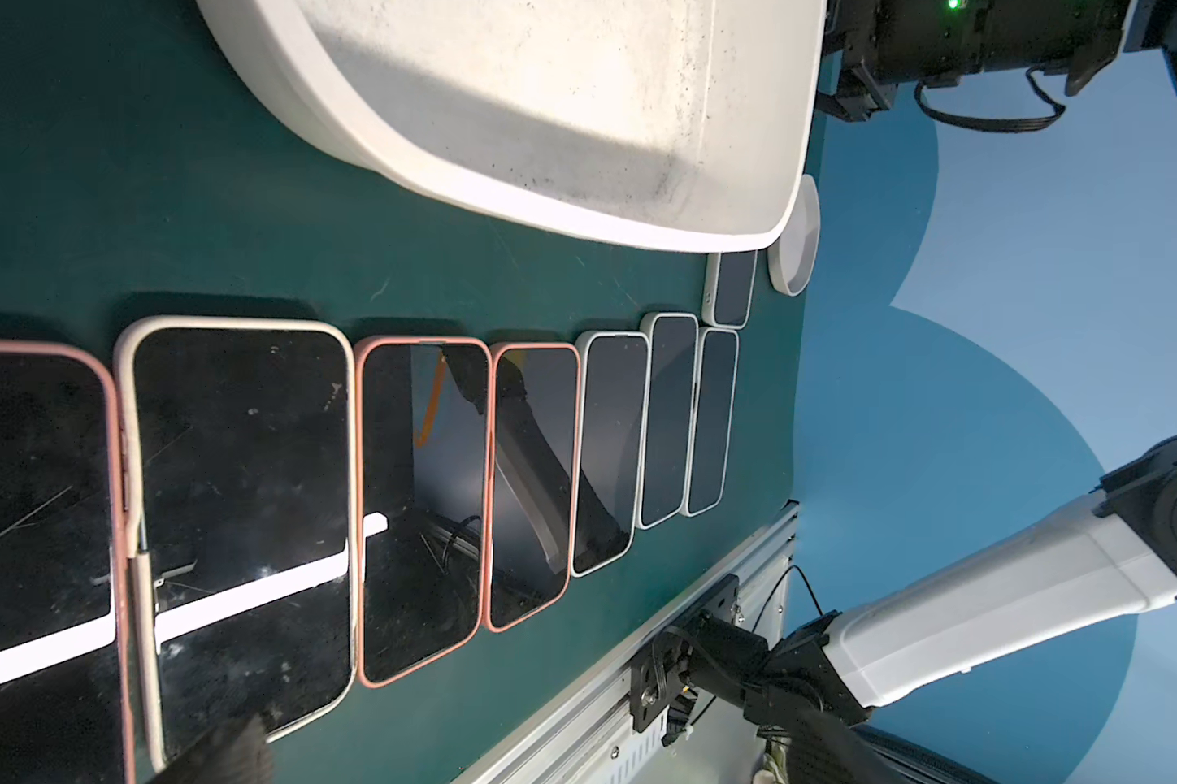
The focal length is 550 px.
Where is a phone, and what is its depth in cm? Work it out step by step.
Position in the image: (240, 392)
Edge pixels: (231, 318), (264, 729)
Size in the image = sqrt((264 - 231)**2 + (729 - 318)**2) = 412 px
Real size ~ 14.7 cm
Depth = focal length * real size / size in the image = 550 * 14.7 / 412 = 19.6 cm
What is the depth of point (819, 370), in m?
0.67
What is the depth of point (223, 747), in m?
0.09
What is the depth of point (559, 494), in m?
0.34
